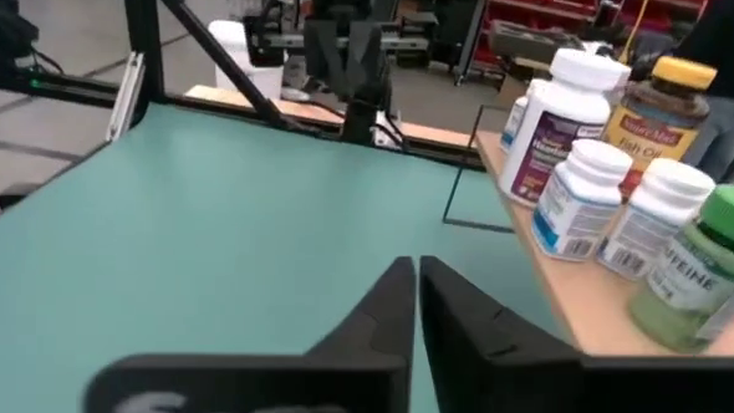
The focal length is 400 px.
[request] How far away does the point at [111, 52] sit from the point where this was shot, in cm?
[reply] 307.1
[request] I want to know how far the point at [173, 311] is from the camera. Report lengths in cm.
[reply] 38.3
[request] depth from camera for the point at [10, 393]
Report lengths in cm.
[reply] 30.2
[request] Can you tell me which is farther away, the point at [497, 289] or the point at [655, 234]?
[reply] point at [497, 289]
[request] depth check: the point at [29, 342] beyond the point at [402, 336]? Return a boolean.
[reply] true
